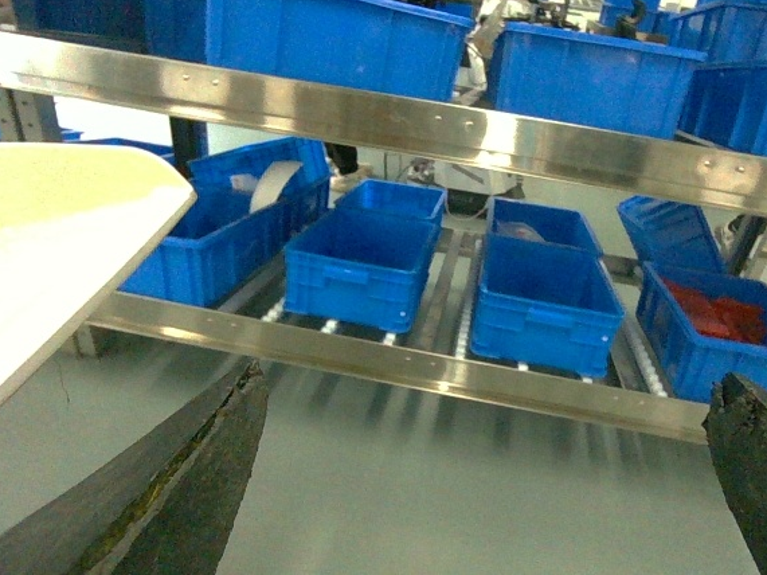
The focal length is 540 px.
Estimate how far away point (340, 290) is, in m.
1.271
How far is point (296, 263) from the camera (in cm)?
127.6
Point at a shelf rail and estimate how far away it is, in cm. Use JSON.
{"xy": [402, 360], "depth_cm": 118.0}
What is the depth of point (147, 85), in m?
1.004
